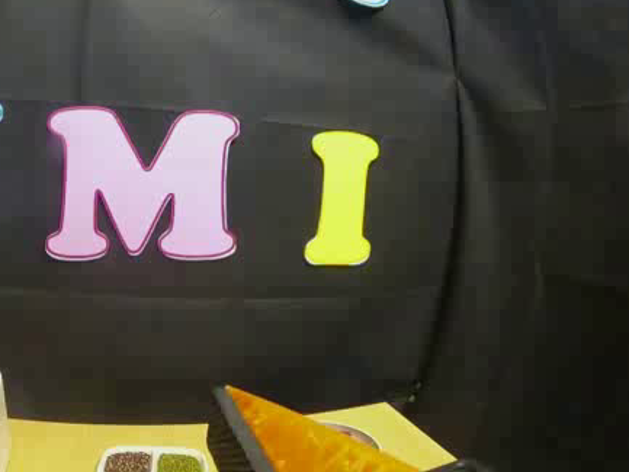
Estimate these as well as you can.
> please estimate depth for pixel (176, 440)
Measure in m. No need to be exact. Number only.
0.70
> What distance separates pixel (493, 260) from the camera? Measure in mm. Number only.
1103
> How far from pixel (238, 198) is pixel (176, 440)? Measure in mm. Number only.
504
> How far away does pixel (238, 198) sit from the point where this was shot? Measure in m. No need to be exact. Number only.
0.87
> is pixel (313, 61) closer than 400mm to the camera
No.
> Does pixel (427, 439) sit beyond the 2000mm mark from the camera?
No.
